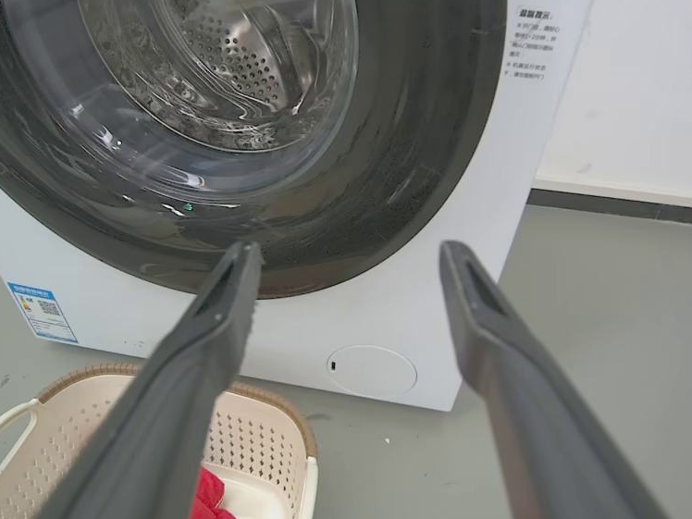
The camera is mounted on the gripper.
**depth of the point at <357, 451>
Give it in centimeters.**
60.6 cm

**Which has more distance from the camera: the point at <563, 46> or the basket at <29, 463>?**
the basket at <29, 463>

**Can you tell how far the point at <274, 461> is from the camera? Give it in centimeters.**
53.5 cm

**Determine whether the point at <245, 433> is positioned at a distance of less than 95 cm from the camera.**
yep

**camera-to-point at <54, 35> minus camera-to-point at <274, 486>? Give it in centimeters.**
-16.4 cm

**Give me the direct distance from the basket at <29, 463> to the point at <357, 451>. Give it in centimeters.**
36.8 cm

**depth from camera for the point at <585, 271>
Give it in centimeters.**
89.7 cm

